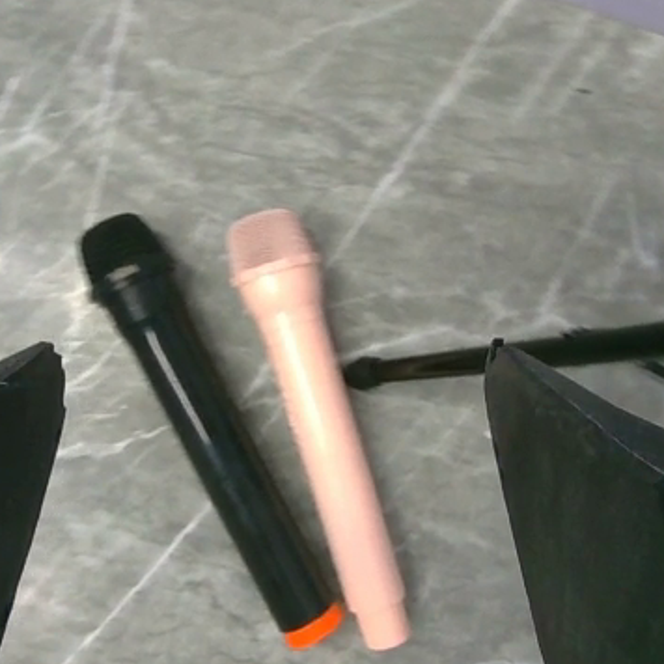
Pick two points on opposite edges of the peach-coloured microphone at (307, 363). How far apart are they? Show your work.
Real size: about 23.3 cm
Edge pixels: (257, 213), (400, 643)
Size in pixels = sqrt((400 - 257)^2 + (643 - 213)^2) = 453 px
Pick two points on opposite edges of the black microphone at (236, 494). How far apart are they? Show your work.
Real size: about 24.1 cm
Edge pixels: (103, 220), (310, 645)
Size in pixels = sqrt((310 - 103)^2 + (645 - 220)^2) = 473 px
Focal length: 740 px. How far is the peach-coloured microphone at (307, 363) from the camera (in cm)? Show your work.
Depth = focal length * real size / size in pixels = 740 * 23.3 / 453 = 38.1 cm
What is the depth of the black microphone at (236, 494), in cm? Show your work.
Depth = focal length * real size / size in pixels = 740 * 24.1 / 473 = 37.7 cm
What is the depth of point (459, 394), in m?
0.42
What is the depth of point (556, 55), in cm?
45.4
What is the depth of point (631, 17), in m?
0.46
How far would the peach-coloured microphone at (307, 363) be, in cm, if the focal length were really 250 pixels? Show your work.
Depth = focal length * real size / size in pixels = 250 * 23.3 / 453 = 12.9 cm
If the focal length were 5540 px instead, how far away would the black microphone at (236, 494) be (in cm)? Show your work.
Depth = focal length * real size / size in pixels = 5540 * 24.1 / 473 = 282.3 cm
